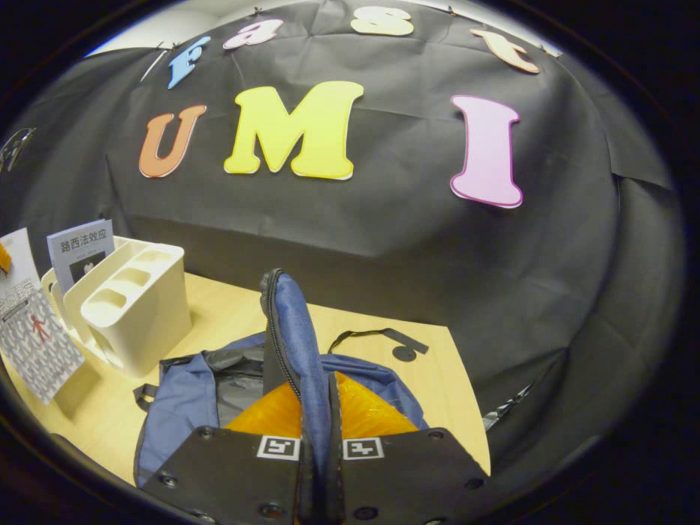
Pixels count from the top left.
> What's the depth to the point at <302, 126>?
[A] 1269 mm
[B] 491 mm
[C] 789 mm
[D] 306 mm
[B]
> The point at <210, 191> is how far from the point at <341, 200>?
[A] 371 mm
[B] 1066 mm
[C] 628 mm
[D] 1807 mm
[A]
> What's the camera's distance to the point at <210, 191>?
[A] 124 mm
[B] 1233 mm
[C] 267 mm
[D] 574 mm
[D]
> How far from the camera would you say the point at <357, 422> is?
[A] 41 mm
[B] 80 mm
[C] 304 mm
[D] 156 mm
[B]
> How far does the point at <215, 145> lie from the point of view of this shot?
[A] 542 mm
[B] 995 mm
[A]
